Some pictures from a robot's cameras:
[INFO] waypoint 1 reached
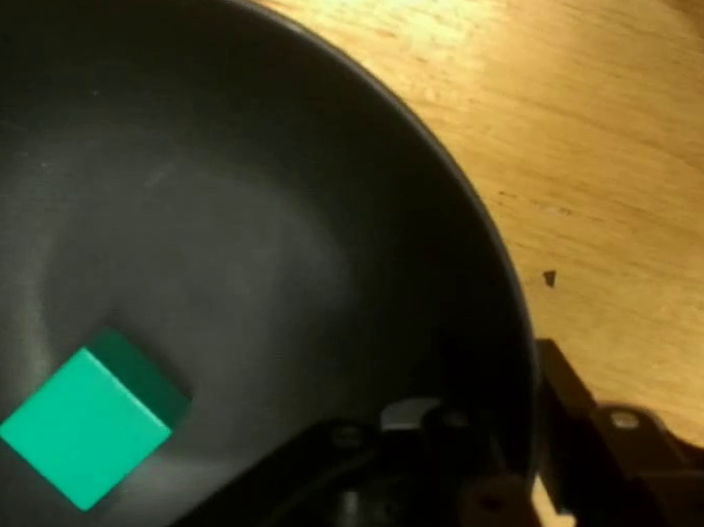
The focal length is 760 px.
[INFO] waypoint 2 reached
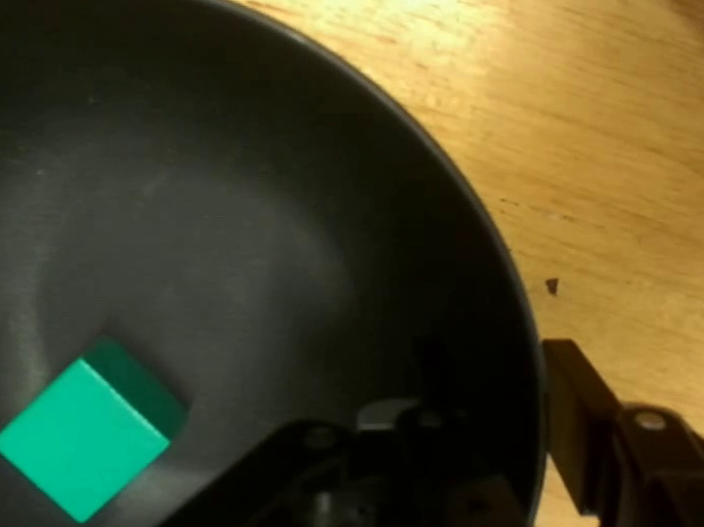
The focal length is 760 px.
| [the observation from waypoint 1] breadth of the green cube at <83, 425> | 38 mm |
